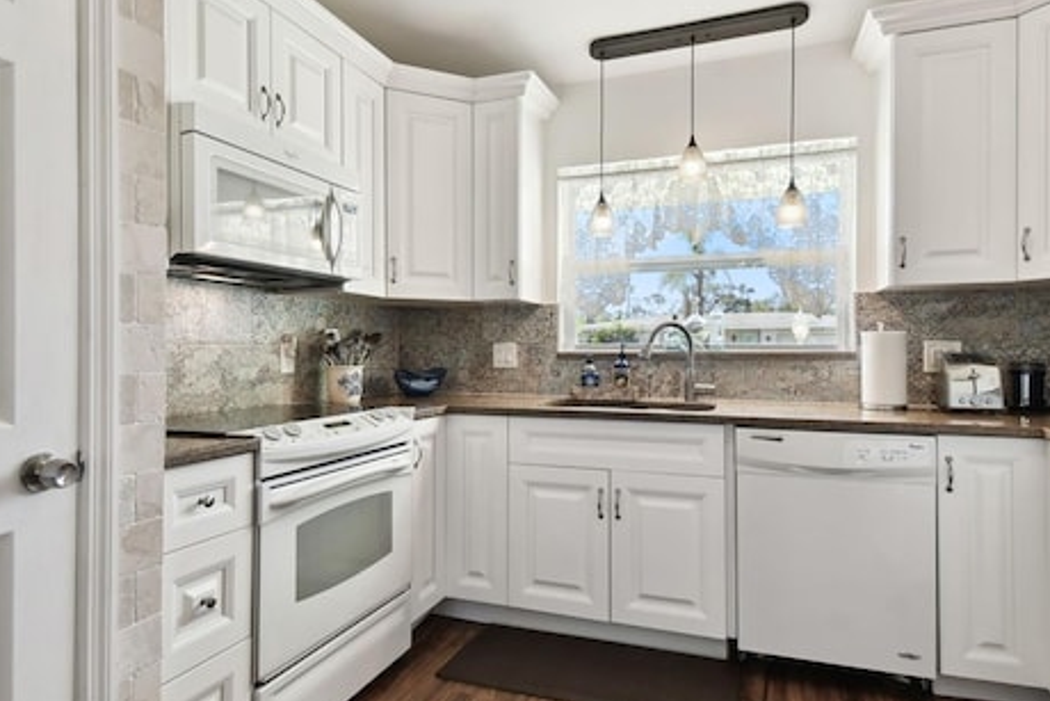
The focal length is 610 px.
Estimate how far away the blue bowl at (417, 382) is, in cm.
297.4
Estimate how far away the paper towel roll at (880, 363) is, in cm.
242.6
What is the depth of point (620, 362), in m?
2.917
